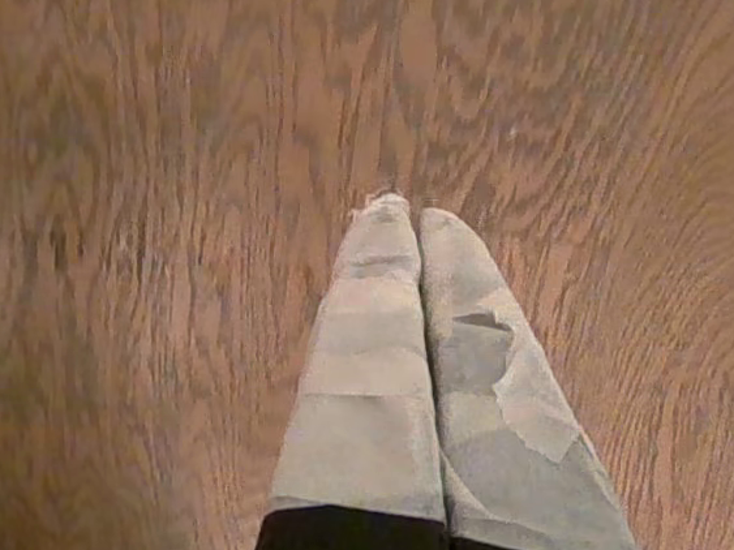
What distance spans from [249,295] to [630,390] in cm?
27.2

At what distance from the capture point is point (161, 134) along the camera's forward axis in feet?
1.785

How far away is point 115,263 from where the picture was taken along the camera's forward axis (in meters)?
0.551

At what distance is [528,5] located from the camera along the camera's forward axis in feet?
1.813

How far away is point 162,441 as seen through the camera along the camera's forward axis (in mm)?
565

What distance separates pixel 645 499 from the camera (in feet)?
1.961

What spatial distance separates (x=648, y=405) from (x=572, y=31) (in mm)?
261

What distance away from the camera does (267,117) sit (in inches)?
21.58

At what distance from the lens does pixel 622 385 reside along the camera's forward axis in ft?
1.929

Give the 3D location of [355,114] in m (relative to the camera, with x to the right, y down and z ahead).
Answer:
(-0.009, -0.106, 0.552)

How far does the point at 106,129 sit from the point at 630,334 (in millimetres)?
380

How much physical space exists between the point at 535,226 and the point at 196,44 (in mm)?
254

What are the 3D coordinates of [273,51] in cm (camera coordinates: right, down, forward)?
(-6.2, -14.5, 54.4)

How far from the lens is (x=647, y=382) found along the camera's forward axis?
1.933 ft

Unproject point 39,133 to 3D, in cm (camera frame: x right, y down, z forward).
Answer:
(-21.5, -9.2, 53.8)

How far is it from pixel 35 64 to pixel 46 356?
19.3 cm

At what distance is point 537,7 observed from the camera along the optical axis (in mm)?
553

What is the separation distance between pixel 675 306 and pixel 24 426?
453 mm
